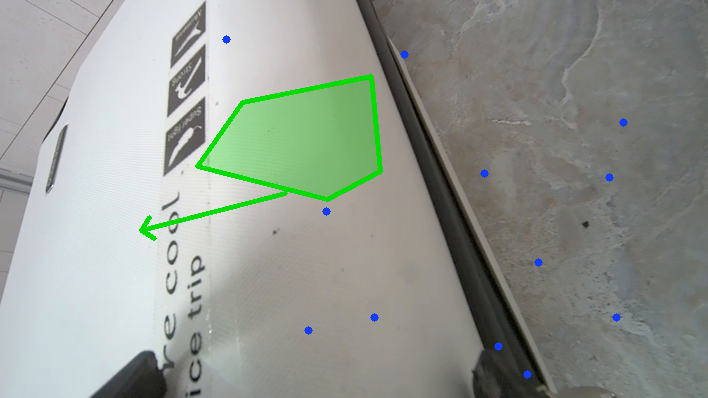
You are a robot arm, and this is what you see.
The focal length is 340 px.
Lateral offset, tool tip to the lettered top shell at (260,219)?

1.3 centimetres to the left

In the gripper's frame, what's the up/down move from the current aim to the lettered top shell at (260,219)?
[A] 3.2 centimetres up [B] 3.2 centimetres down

A

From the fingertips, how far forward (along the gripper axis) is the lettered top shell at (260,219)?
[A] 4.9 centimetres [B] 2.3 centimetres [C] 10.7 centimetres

B

